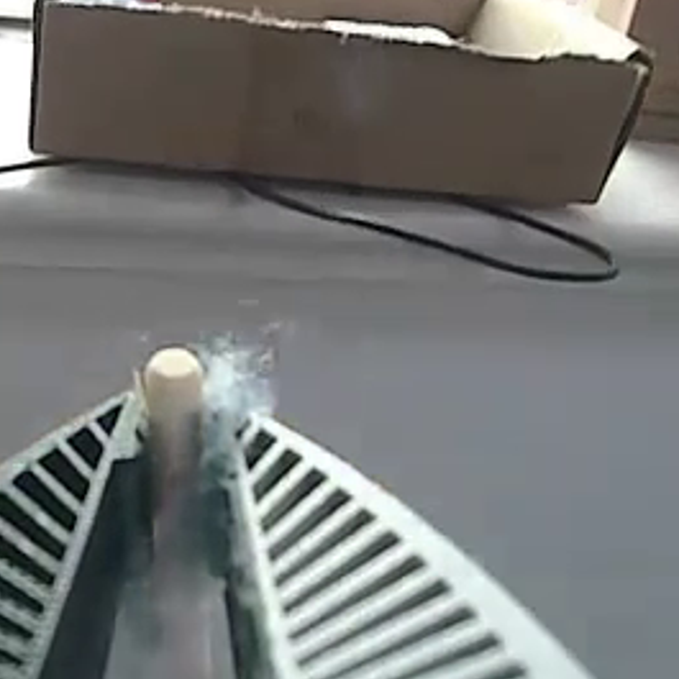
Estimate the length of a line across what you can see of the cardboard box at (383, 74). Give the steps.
Physical size ≈ 18.5 cm
Edges: (38, 40), (640, 101)
Size in the image = √((640 - 38)² + (101 - 40)²) = 605 px
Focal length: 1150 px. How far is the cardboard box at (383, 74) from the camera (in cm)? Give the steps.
Distance from the camera = focal length × physical size / size in the image = 1150 × 18.5 / 605 = 35.2 cm
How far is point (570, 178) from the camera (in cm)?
37.0
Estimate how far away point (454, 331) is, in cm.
42.5
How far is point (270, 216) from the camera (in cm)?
35.4
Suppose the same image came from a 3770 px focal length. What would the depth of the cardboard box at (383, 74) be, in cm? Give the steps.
Distance from the camera = focal length × physical size / size in the image = 3770 × 18.5 / 605 = 115.3 cm
